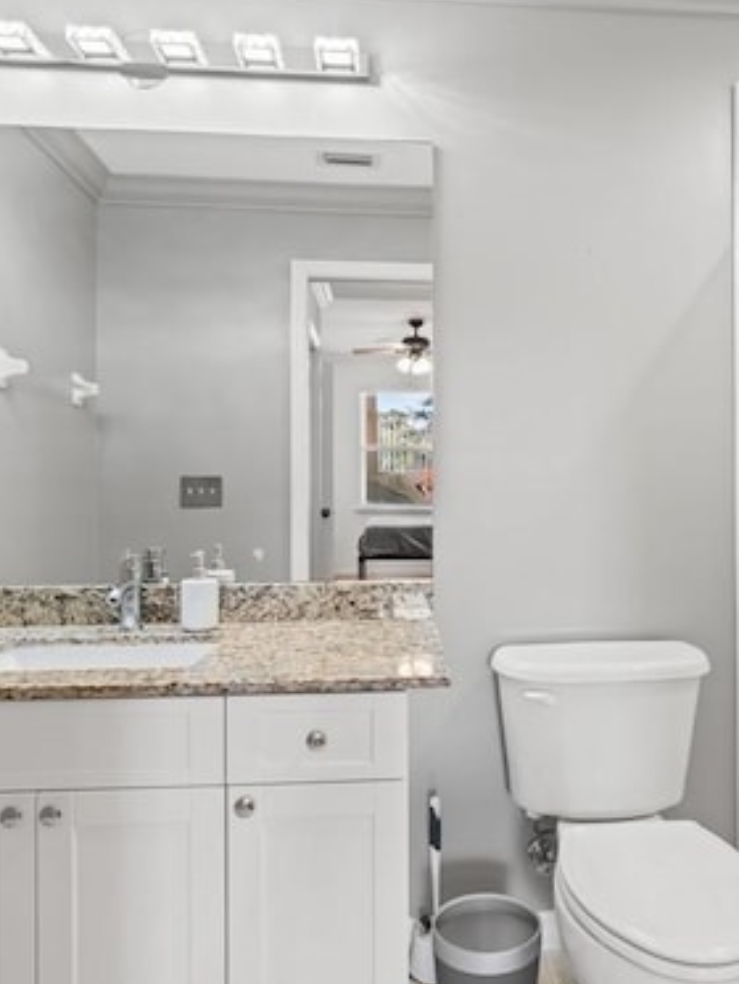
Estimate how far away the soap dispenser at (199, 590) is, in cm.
187.6
